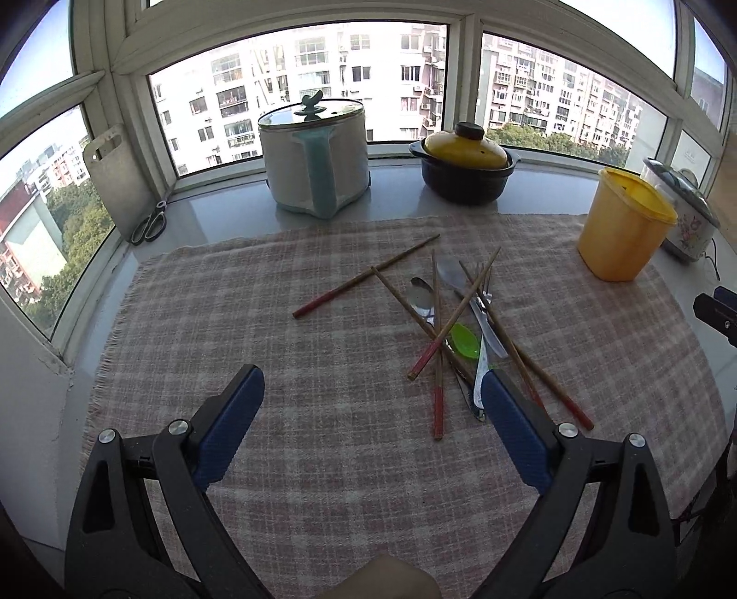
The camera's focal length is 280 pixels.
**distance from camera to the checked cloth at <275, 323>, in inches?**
around 11.6 inches

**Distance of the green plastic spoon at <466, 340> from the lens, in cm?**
around 26.8 centimeters

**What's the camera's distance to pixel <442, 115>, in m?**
around 0.517 meters

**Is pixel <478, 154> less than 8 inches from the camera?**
no

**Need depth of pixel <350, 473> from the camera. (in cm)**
around 19.6 centimeters

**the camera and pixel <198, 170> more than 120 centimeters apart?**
no

